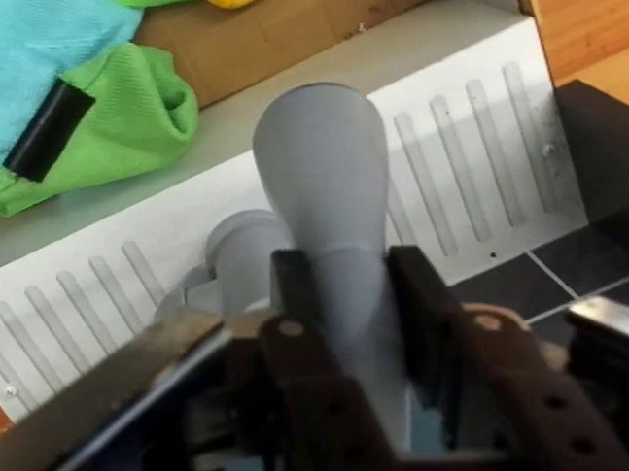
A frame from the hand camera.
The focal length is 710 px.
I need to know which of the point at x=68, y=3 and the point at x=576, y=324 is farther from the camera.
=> the point at x=68, y=3
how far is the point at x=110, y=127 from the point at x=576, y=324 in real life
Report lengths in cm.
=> around 26.1 centimeters
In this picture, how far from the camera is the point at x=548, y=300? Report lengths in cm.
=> around 36.1 centimeters
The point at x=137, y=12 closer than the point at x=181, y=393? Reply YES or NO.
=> NO
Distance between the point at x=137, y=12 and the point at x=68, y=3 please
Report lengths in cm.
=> around 3.5 centimeters
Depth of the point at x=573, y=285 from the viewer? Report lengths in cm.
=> around 36.3 centimeters
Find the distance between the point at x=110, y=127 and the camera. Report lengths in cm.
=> around 33.8 centimeters
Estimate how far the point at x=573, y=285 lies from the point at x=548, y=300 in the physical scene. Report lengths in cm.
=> around 1.4 centimeters
